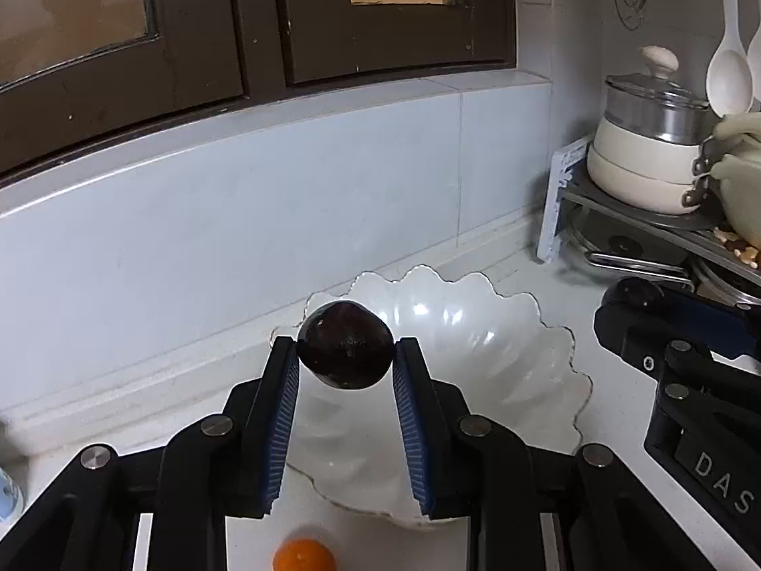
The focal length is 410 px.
Question: I'd like to know the width of the dark plum. Give it in inches.
Answer: 1.2 inches.

Question: Farther one, the dark plum or the white scalloped bowl?
Answer: The white scalloped bowl.

Question: Now find how far the dark plum at pixel (345, 344) is from the white scalloped bowl at pixel (490, 359). Give it in inches.
Answer: 12.5 inches.

